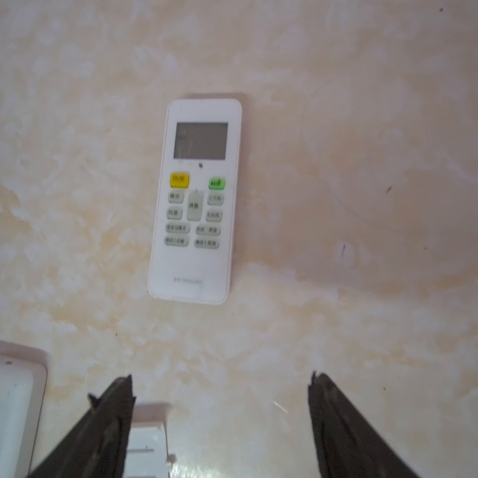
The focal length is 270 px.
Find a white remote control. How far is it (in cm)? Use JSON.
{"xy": [191, 253], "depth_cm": 17.6}
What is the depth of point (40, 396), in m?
0.192
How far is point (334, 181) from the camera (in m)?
0.184
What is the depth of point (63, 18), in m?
0.236
